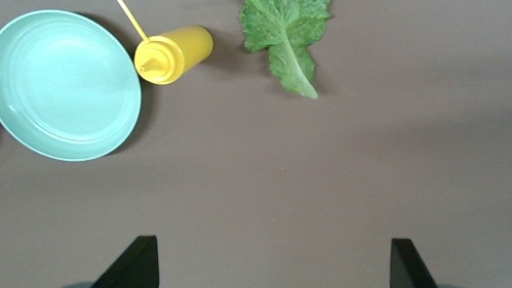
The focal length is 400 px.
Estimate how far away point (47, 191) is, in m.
0.57
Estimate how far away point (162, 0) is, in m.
0.50
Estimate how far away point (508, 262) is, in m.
0.60
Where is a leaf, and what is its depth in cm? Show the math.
Pixel: (284, 14)
Endpoints: (240, 20), (322, 33)
Apparent size = √((322 − 240)² + (33 − 20)²) = 83 px
Actual size ≈ 10.6 cm
Depth = focal length × actual size / apparent size = 400 × 10.6 / 83 = 51.1 cm
